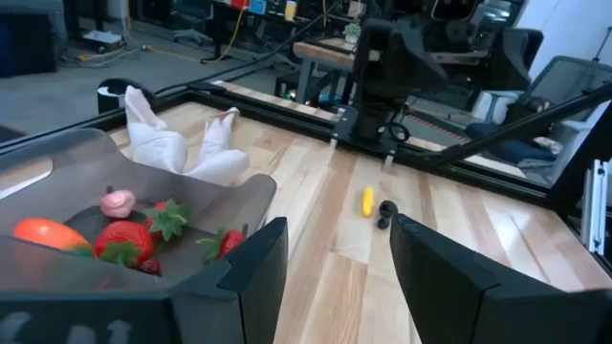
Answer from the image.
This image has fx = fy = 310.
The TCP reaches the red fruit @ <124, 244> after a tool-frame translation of 0.154 m to the left, 0.077 m down and 0.109 m forward.
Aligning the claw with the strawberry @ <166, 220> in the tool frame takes 0.142 m to the left and 0.081 m down.
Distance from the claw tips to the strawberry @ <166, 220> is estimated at 0.225 m.
